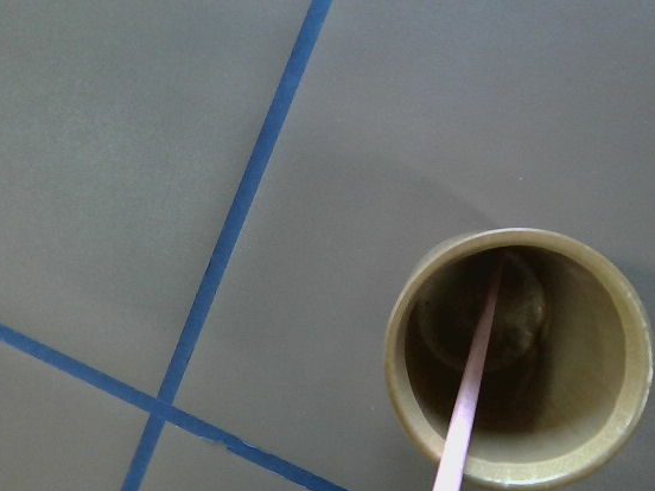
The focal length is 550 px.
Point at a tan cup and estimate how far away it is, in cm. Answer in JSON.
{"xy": [568, 362], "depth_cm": 23.3}
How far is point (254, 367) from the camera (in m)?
0.316
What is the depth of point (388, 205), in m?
0.299
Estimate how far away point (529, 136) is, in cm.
28.8
